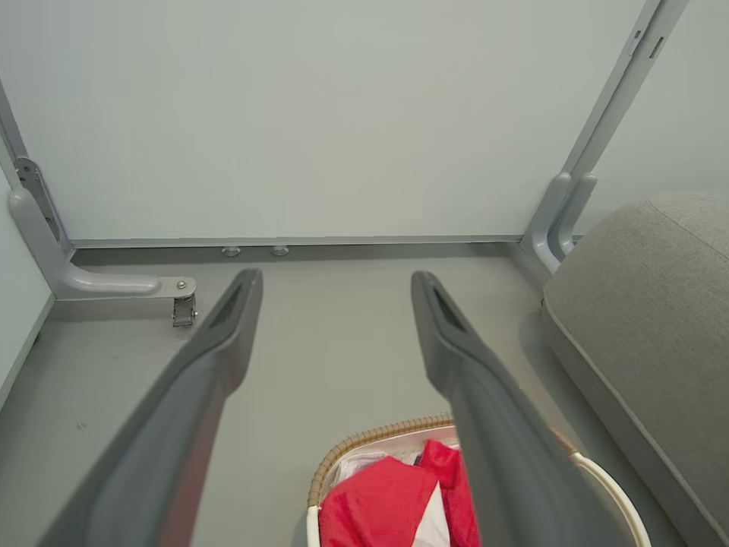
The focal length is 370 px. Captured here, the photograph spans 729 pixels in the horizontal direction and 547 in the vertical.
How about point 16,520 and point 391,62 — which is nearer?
point 16,520

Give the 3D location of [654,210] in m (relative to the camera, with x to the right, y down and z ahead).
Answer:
(0.366, -0.081, 0.495)

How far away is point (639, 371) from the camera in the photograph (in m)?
0.473

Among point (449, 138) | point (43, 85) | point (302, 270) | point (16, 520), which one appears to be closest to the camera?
point (16, 520)

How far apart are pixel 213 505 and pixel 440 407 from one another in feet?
1.072

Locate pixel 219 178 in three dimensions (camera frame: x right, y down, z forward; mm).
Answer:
(-227, -151, 561)

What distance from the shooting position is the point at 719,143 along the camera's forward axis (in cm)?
78.0

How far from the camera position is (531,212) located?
31.16 inches

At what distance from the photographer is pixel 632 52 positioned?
0.616m

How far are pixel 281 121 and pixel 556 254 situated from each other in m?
0.627

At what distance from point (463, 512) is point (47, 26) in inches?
26.89

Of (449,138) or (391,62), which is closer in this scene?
(391,62)

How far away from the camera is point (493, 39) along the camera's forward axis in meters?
0.537

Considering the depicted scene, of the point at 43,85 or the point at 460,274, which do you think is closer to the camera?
the point at 43,85

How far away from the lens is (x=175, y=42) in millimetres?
425

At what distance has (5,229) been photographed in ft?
1.209

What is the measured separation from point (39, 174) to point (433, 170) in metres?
0.617

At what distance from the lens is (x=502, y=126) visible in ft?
2.097

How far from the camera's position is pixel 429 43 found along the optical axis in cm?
51.7

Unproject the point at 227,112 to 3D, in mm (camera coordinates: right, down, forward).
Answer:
(-193, -229, 499)

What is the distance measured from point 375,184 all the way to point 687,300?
0.440m

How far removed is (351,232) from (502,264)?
0.364m

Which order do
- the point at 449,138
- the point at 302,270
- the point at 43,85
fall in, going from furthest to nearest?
the point at 302,270 → the point at 449,138 → the point at 43,85
